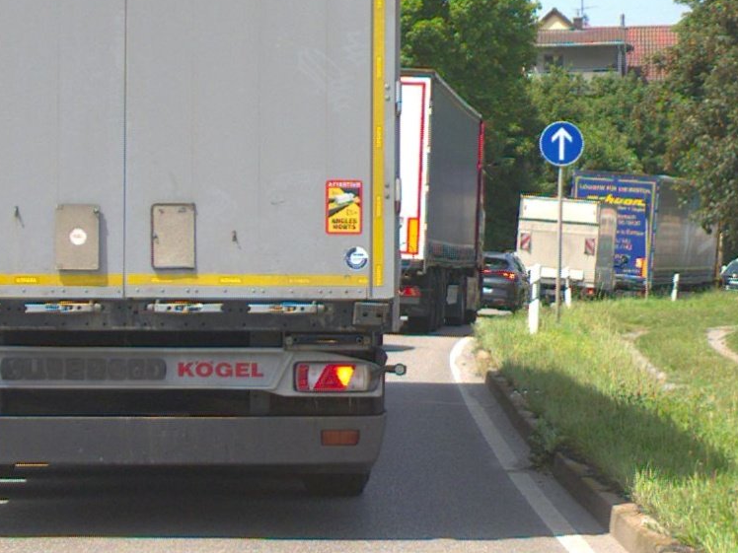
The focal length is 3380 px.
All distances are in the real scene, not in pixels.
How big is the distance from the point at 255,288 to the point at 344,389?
25.3 inches

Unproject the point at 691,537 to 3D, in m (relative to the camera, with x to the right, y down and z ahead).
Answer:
(1.37, 1.10, 14.43)

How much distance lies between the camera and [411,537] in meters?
16.1

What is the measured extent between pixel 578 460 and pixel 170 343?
9.56 feet

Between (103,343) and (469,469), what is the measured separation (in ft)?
8.96

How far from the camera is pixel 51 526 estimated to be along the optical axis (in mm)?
16126

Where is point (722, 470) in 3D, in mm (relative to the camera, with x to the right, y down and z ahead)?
(1772, 968, 17013)

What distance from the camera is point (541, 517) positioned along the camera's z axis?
17.4m

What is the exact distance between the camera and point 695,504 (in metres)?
15.8

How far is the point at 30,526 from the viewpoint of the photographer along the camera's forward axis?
15.9m

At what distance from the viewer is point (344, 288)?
15430 mm

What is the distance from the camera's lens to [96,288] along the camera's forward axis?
15.4 m

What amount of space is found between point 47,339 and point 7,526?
2.07 metres

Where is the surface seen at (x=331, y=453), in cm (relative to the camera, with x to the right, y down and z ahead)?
(-18, 81, 1557)

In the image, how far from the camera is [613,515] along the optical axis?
17.5 m

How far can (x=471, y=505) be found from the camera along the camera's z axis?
18.0 m
